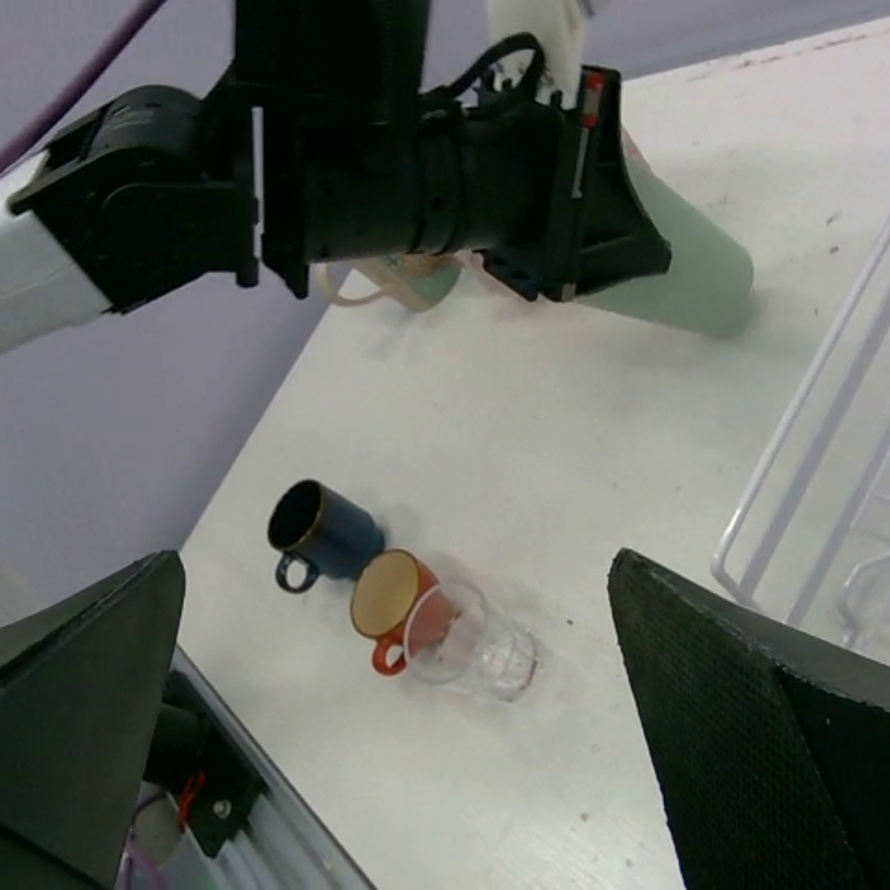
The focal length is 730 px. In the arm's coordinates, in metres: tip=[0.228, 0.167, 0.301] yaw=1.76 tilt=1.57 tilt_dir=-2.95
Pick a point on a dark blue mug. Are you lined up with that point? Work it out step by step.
Dark blue mug: at (323, 533)
Spot straight below the gripper: (832, 816)
Gap right in the image: about -0.266 m
Gap up in the image: about 0.230 m
Image right, in the arm's axes = (cos(yaw), sin(yaw)) = (cos(1.76), sin(1.76)) = (-0.188, 0.982)
Image up, in the arm's axes = (-sin(yaw), cos(yaw)) = (-0.982, -0.188)
Move = gap right * image right + gap up * image up = -0.266 * (-0.188, 0.982) + 0.230 * (-0.982, -0.188) = (-0.176, -0.304) m
Goal = tip + move = (0.228, 0.167) + (-0.176, -0.304) = (0.052, -0.137) m
Length of the move = sqrt((-0.176)^2 + (-0.304)^2) = 0.351 m
Lined up (within 0.02 m)? 0.351 >= 0.02, so no
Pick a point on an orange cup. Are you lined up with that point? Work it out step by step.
Orange cup: at (394, 579)
Spot straight below the gripper: (832, 816)
Gap right in the image: about -0.209 m
Gap up in the image: about 0.175 m
Image right, in the arm's axes = (cos(yaw), sin(yaw)) = (cos(1.76), sin(1.76)) = (-0.188, 0.982)
Image up, in the arm's axes = (-sin(yaw), cos(yaw)) = (-0.982, -0.188)
Move = gap right * image right + gap up * image up = -0.209 * (-0.188, 0.982) + 0.175 * (-0.982, -0.188) = (-0.133, -0.238) m
Goal = tip + move = (0.228, 0.167) + (-0.133, -0.238) = (0.095, -0.071) m
Length of the move = sqrt((-0.133)^2 + (-0.238)^2) = 0.273 m
Lined up (within 0.02 m)? 0.273 >= 0.02, so no
